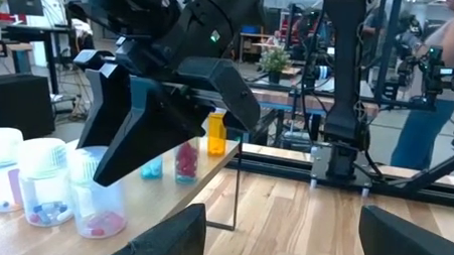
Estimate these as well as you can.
Prompt: Is the yellowish bottle on the left or right of the gripper as seen in the photo?
Response: left

Prompt: Is the white ribbed cap near (84, 157) on the left or right of the gripper as seen in the photo?
Response: left

Prompt: how far do I still have to push forward to be even with the white ribbed cap near (84, 157)
No need to be exact. Don't use digits.
Response: one hundred twenty-one millimetres

Prompt: Given the gripper's current pointing direction, how far ahead of the fingertips is the yellowish bottle? No need to be exact. Don't use digits.
Response: three hundred two millimetres

